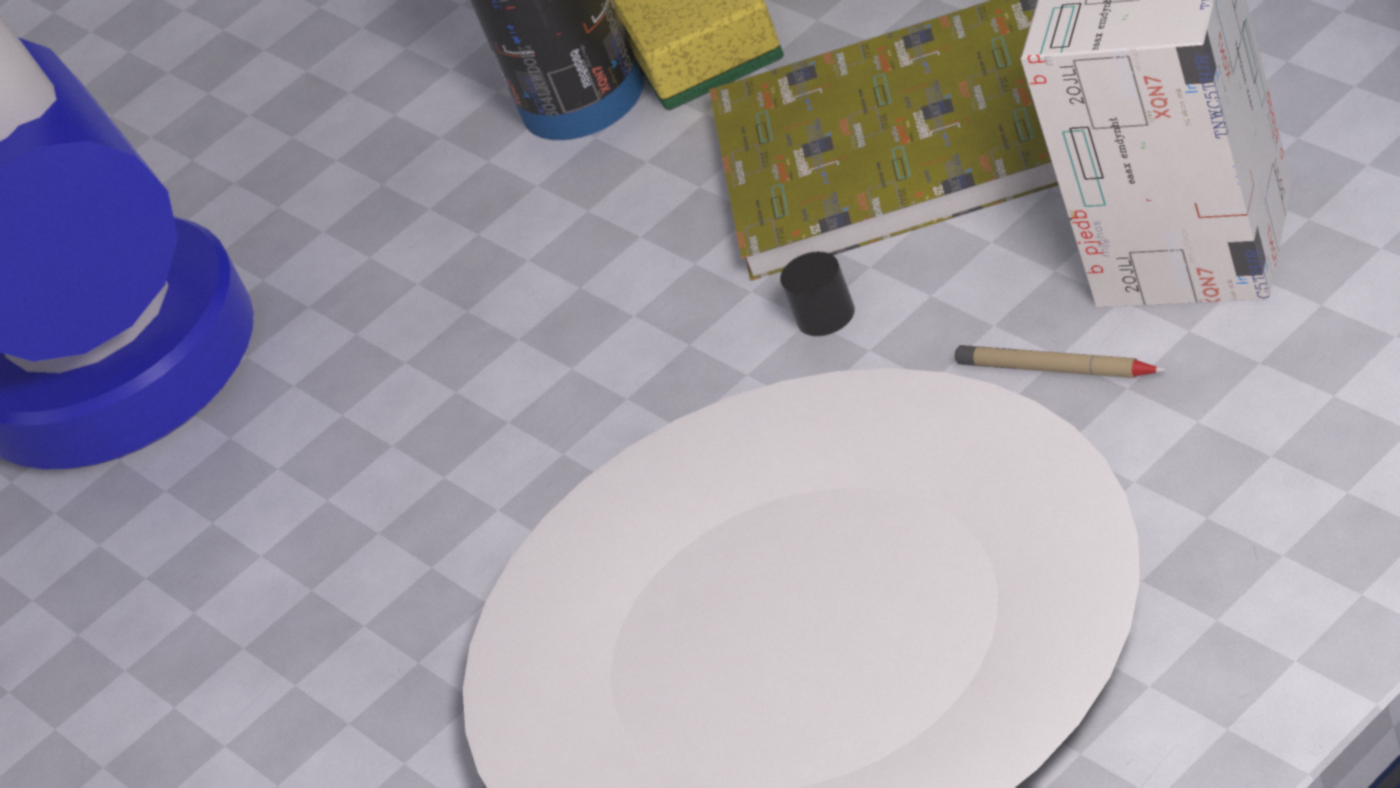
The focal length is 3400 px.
Find the depth of the plate at [812, 597]. Report lengths in feet. Reply in plain English. -> About 4.2 feet from the camera.
Tell me if the cylinder at [817, 293] is beyond 6 feet from the camera. Answer yes or no. -> No.
Report the depth value at the pen at [1053, 361]. Report lengths in feet. Reply in plain English. -> 4.3 feet, roughly.
What's the z-distance of point [1136, 137] from the camera? Report lengths in feet. Reply in plain English. -> The camera is 4.2 feet from point [1136, 137].
distance the box at [1161, 146] and the cylinder at [817, 293]
Report lengths in feet. Reply in plain English. -> It comes to 0.5 feet.
What distance separates the box at [1161, 146] from the camera? Report lengths in feet. Reply in plain English. -> Roughly 4.2 feet from the viewpoint.
Say the depth of point [1003, 94]. Report lengths in feet. Reply in plain English. -> About 4.7 feet from the camera.
